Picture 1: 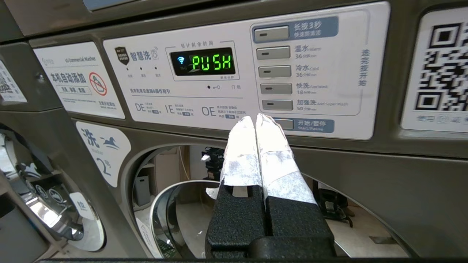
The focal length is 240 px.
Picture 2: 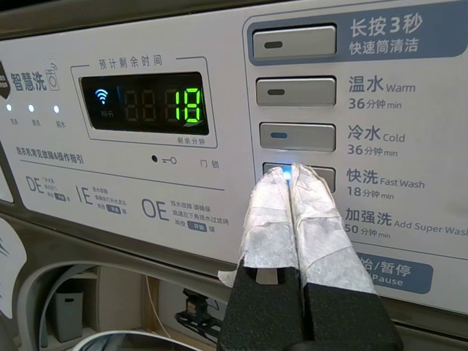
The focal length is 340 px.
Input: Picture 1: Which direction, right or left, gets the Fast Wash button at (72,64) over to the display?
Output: Right.
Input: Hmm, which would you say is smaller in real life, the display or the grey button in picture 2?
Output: The grey button.
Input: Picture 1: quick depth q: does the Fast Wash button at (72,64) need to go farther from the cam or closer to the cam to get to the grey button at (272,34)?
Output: Closer.
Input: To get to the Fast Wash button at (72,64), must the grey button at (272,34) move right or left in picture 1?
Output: Left.
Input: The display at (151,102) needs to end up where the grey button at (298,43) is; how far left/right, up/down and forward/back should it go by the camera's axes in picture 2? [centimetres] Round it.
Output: Right by 6 cm / up by 1 cm / back by 4 cm.
